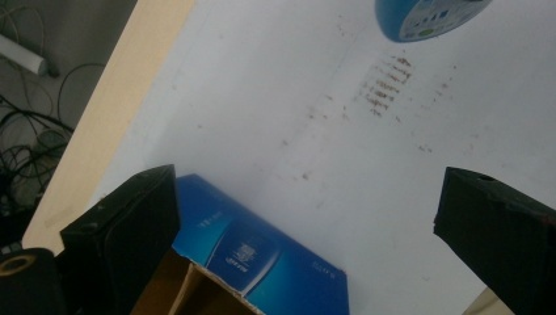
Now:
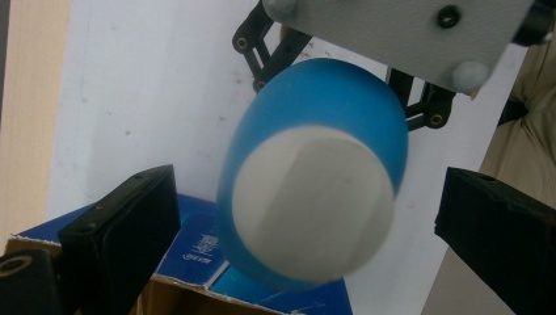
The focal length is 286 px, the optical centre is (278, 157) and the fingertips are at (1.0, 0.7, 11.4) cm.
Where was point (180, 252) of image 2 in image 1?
[224, 255]
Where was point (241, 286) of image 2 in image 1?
[268, 304]
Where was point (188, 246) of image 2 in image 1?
[230, 250]
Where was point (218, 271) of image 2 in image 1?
[252, 282]
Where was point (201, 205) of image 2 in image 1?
[241, 213]
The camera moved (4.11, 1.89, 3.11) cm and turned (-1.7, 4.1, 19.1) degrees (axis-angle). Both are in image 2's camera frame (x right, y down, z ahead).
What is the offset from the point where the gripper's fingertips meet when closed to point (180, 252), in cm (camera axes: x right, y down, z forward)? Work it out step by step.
In image 1: (224, 255)
Lens distortion: small
With the camera's turn undone = (224, 255) rotated by (1.7, -4.1, -19.1) degrees = (238, 262)
Shift in x = 238 - 180 = 58 px
Pixels from centre = 238 - 278 = -40 px
Depth = (focal length × move right - pixels from centre × move ahead) / shift = (286 × 4.11 - (-40) × 3.11) / 58 = (1175.46 - (-124.4)) / 58 = 1299.86 / 58 = 22.4 cm
Right of the camera = (x - centre x) × depth / focal length = (180 - 278) × 22.4 / 286 = -7.7 cm
Down from the camera = (y - centre y) × depth / focal length = (252 - 157) × 22.4 / 286 = 7.4 cm
From the fingertips = (right, down, depth) - fingertips = (-7.7, 7.4, 22.4) - (1.0, 0.7, 11.4) = (-8.7, 6.7, 11.0) cm
Between the fingers? no
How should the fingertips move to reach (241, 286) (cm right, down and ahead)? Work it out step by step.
In image 1: (268, 304)
Lens distortion: small
With the camera's turn undone = (268, 304) rotated by (1.7, -4.1, -19.1) degrees = (295, 292)
Shift in x = 295 - 241 = 54 px
Pixels from centre = 295 - 278 = 17 px
Depth = (focal length × move right - pixels from centre × move ahead) / shift = (286 × 4.11 - 17 × 3.11) / 54 = (1175.46 - 52.87) / 54 = 1122.59 / 54 = 20.8 cm
Right of the camera = (x - centre x) × depth / focal length = (241 - 278) × 20.8 / 286 = -2.7 cm
Down from the camera = (y - centre y) × depth / focal length = (286 - 157) × 20.8 / 286 = 9.4 cm
From the fingertips = (right, down, depth) - fingertips = (-2.7, 9.4, 20.8) - (1.0, 0.7, 11.4) = (-3.7, 8.7, 9.4) cm
Between the fingers? no
